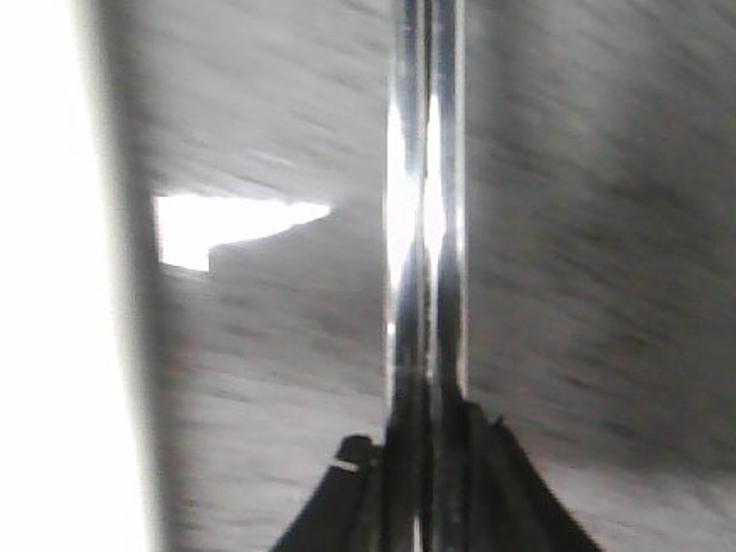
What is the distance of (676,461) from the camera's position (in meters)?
0.150

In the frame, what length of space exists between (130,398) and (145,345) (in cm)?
1.1

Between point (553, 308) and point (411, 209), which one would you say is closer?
point (411, 209)

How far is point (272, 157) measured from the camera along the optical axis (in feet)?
0.471

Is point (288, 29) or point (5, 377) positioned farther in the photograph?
point (5, 377)

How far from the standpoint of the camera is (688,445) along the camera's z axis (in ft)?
0.487

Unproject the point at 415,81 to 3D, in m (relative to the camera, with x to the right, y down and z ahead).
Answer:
(0.006, -0.025, 0.107)

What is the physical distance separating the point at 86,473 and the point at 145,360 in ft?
0.090

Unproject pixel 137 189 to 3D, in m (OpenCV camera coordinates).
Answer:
(-0.040, -0.015, 0.147)

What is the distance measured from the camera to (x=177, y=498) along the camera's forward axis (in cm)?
16.4

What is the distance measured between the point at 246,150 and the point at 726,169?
81 millimetres

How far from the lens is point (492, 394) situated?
15.1 cm

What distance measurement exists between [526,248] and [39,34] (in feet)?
0.292

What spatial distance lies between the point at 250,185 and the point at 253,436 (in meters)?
0.048

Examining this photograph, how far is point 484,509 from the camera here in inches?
3.73

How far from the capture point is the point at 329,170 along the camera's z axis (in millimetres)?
143

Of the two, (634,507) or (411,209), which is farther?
(634,507)

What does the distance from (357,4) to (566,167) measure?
0.044 meters

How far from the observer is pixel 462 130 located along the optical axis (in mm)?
138

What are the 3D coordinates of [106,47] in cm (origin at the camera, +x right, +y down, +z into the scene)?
(-4.3, -3.8, 14.1)

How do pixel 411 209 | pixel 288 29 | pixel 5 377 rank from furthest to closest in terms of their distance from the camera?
pixel 5 377
pixel 288 29
pixel 411 209

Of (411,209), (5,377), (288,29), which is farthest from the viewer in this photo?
(5,377)

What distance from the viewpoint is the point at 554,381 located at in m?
0.149
